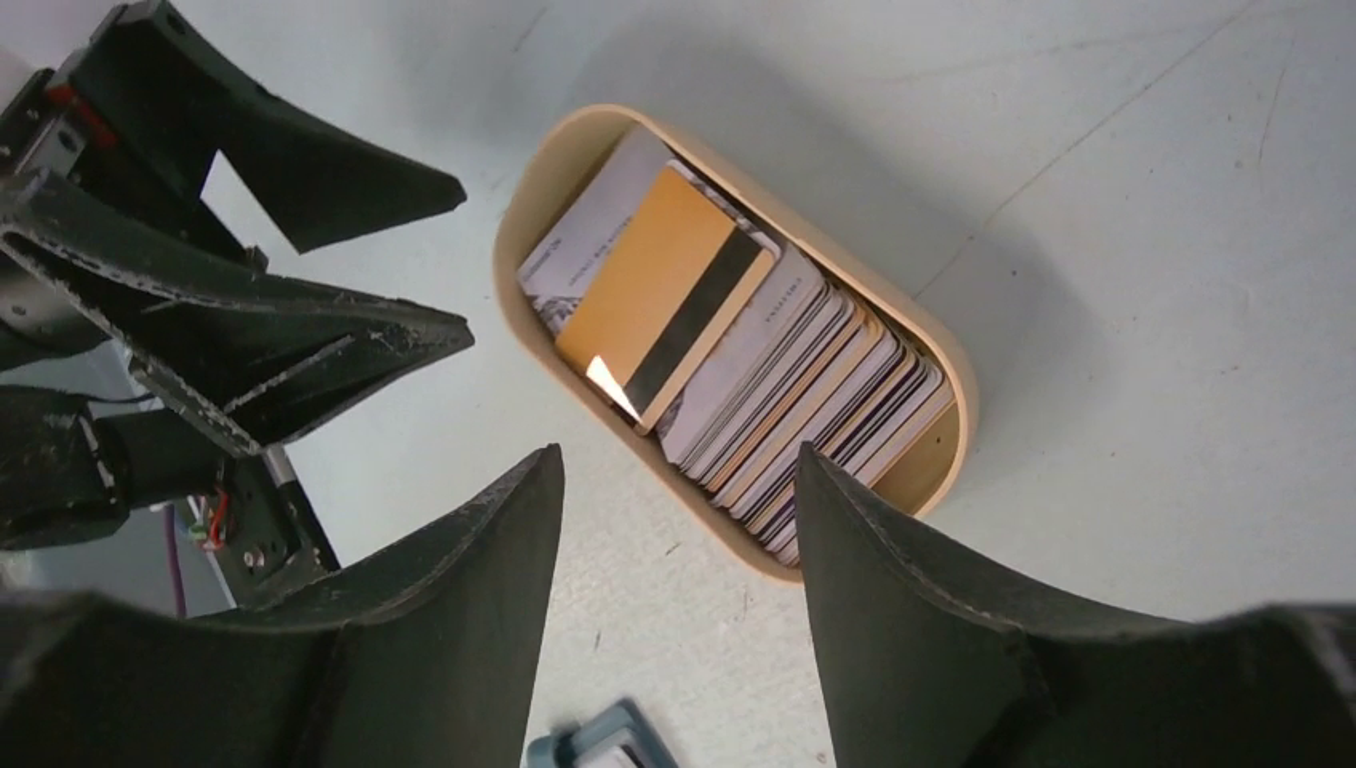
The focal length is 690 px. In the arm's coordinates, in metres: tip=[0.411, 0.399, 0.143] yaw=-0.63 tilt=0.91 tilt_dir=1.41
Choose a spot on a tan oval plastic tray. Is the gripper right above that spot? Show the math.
Tan oval plastic tray: pixel (576, 148)
Going straight down, the gripper lands at: (811, 410)
Offset right in the picture ≈ -0.094 m
Offset up in the picture ≈ 0.092 m
Picture right, in the arm's axes = (cos(yaw), sin(yaw)) = (cos(-0.63), sin(-0.63)) = (0.808, -0.589)
Picture up, in the arm's axes = (-sin(yaw), cos(yaw)) = (0.589, 0.808)
Move = offset right × picture right + offset up × picture up = -0.094 × (0.808, -0.589) + 0.092 × (0.589, 0.808) = (-0.022, 0.130) m
Target = tip + move = (0.411, 0.399) + (-0.022, 0.130) = (0.389, 0.529) m
Distance to move = √((-0.022)² + 0.130²) = 0.132 m
Lined up (within 0.02 m)? 0.132 ≥ 0.02, so no
